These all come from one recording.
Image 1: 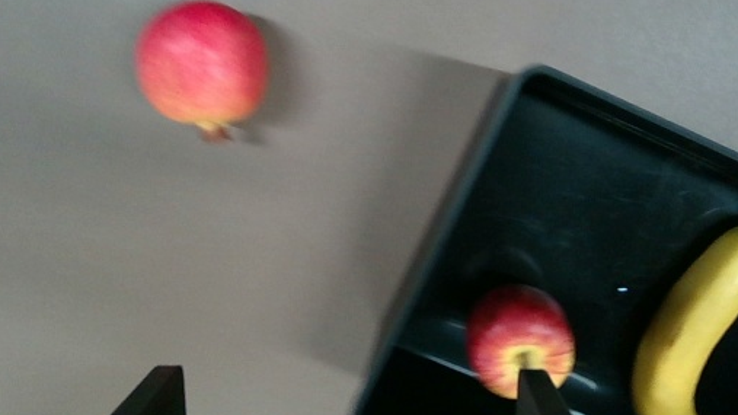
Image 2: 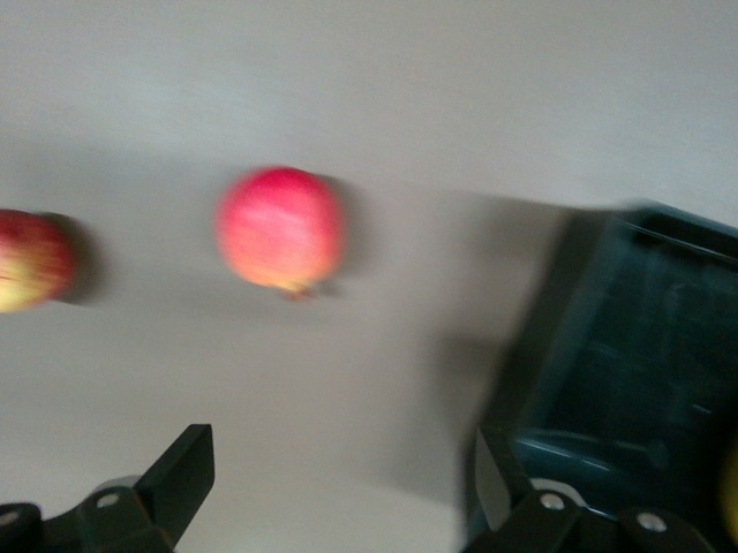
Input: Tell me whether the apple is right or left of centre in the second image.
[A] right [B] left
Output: B
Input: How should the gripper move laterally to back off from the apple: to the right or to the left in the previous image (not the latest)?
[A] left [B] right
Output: A
